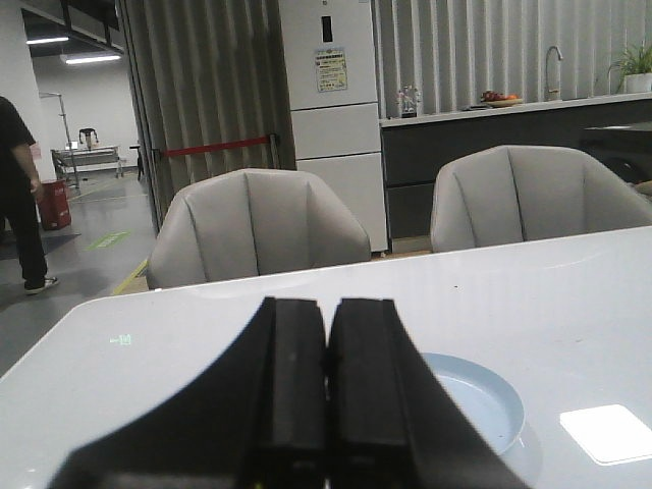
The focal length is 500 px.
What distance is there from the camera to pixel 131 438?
66 millimetres

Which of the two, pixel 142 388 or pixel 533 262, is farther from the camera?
pixel 533 262

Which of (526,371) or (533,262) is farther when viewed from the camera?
(533,262)

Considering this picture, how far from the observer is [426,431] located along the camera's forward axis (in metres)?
0.07

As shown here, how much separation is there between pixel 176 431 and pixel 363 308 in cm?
5.2

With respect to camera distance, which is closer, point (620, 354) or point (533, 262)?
point (620, 354)

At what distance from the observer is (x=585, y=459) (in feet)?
1.28

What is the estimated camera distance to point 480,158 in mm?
1188

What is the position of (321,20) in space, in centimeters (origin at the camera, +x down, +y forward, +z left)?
(-129.6, 323.7, 3.6)

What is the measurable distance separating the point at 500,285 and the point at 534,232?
0.45 m

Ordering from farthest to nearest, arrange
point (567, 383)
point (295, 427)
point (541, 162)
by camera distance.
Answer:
point (541, 162), point (567, 383), point (295, 427)

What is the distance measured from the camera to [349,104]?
3375 millimetres

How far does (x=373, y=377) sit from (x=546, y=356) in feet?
1.73

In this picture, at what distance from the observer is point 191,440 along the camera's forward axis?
6.7 cm

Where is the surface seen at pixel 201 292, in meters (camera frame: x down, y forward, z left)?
(0.124, 0.872, 0.219)

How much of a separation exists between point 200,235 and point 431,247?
0.53m

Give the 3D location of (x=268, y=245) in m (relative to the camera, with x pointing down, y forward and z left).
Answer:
(0.056, 1.215, 0.143)

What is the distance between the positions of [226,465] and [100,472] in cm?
1.5

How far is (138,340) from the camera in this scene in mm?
701

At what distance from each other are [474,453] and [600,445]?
41.4cm

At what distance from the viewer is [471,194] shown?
1.15 m

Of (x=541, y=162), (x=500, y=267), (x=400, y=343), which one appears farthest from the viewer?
(x=541, y=162)

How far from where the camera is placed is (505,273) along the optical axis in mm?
812
